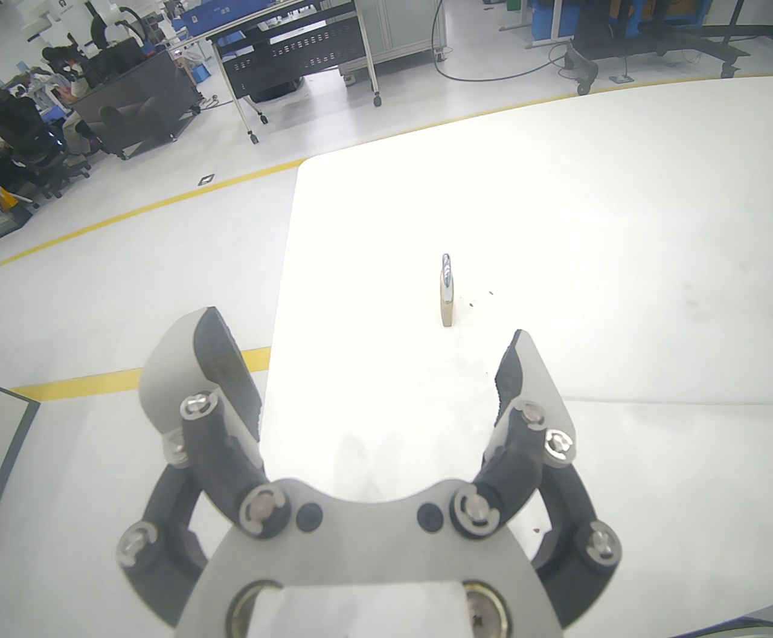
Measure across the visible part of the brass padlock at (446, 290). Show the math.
True span ~ 6.7 cm
Endpoints: (446, 254), (446, 327)
Apparent span = 327 - 254 = 73 px
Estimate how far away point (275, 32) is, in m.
1.88
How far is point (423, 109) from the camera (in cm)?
201.6
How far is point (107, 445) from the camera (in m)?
1.12
